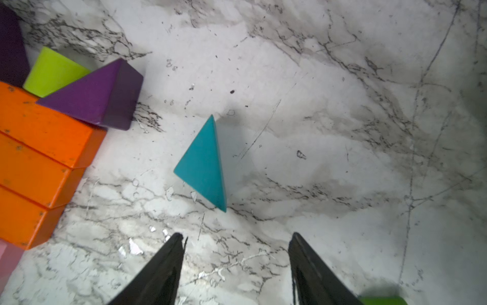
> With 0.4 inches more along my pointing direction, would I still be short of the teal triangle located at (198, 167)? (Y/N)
Y
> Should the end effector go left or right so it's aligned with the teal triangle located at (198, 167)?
left
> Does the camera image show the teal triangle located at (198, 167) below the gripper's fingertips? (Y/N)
N
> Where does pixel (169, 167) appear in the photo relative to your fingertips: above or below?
above
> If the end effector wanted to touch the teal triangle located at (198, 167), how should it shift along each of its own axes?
left: 1.0 inches, up: 1.2 inches, forward: 1.0 inches
